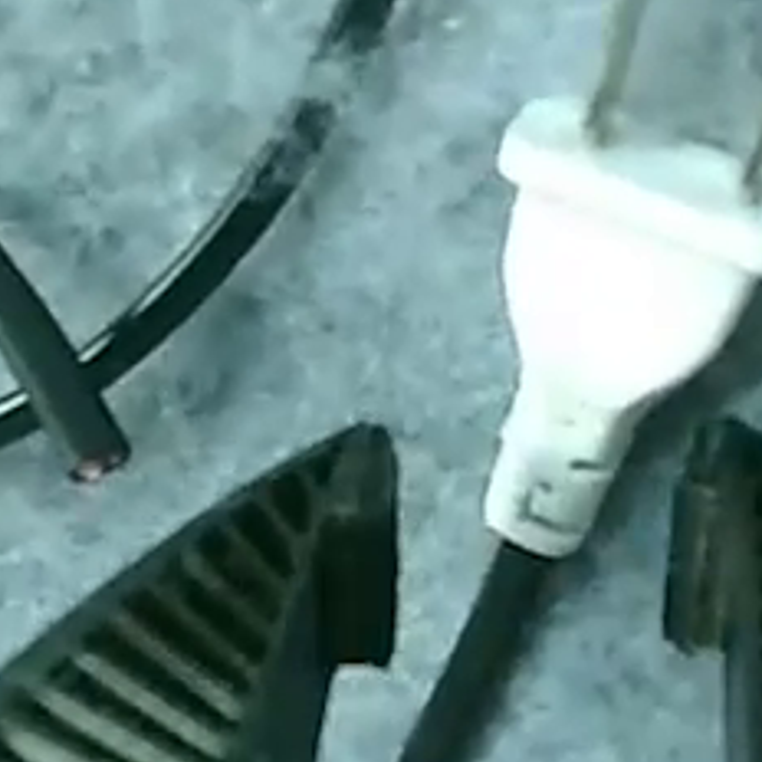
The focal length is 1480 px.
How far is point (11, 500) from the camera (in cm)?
15.3
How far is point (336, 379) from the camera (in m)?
0.14
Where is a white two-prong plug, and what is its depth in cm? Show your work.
Location: (648, 231)
Opposite edges: (499, 160), (727, 333)
Size in pixels = sqrt((727 - 499)^2 + (333 - 160)^2) = 286 px
True size: about 2.2 cm
Depth = focal length * true size / size in pixels = 1480 * 2.2 / 286 = 11.4 cm
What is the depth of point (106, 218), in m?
0.14
